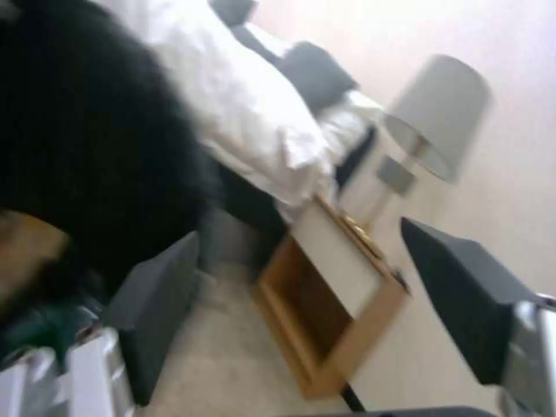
Pixel (345, 174) is at a depth of one hundred forty-four centimetres.
Of pixel (300, 179) and pixel (75, 123), the shallower in depth is pixel (75, 123).
Comparing pixel (254, 296) and pixel (16, 50), the smaller distance from the camera belongs to pixel (16, 50).
Between pixel (493, 195) and pixel (317, 289), the one that comes first in depth is pixel (493, 195).
